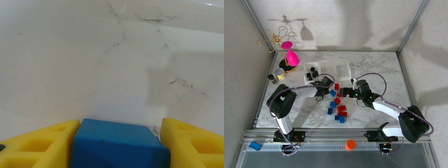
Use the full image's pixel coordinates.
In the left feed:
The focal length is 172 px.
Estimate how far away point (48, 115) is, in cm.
10.0
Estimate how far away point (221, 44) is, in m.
0.11
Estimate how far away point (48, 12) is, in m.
0.10
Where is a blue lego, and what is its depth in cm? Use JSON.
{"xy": [109, 154], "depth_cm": 7.1}
